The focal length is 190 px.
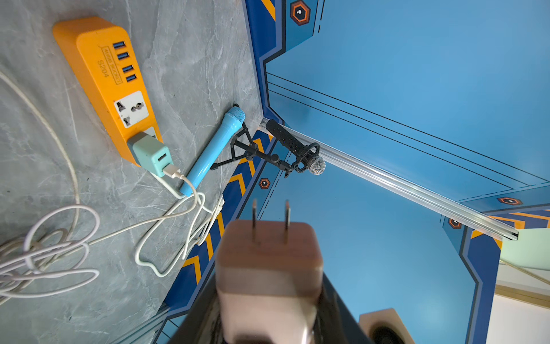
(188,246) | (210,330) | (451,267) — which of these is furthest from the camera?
(451,267)

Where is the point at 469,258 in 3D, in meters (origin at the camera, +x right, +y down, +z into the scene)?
(0.672, 0.282, 0.644)

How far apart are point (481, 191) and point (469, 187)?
0.032 meters

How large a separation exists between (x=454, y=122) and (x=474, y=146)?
3.57 inches

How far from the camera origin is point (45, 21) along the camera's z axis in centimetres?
16.3

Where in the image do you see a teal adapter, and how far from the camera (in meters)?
(152, 155), 0.234 meters

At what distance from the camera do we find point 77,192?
23.5 centimetres

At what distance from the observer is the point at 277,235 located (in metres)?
0.080

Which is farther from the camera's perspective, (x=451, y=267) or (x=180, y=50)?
(x=451, y=267)

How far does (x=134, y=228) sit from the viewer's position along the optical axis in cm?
35.8

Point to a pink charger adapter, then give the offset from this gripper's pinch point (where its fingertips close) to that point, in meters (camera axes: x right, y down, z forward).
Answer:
[269, 252], offset (0.000, -0.021, -0.023)

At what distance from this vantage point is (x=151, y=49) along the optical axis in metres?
0.255

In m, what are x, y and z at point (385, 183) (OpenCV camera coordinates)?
(0.438, 0.050, 0.728)

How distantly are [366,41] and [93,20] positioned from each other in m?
0.415

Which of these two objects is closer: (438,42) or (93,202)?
(93,202)

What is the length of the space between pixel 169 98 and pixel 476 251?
0.995m

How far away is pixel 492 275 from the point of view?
24.56 inches

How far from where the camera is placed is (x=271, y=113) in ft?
2.508

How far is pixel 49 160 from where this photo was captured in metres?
0.204
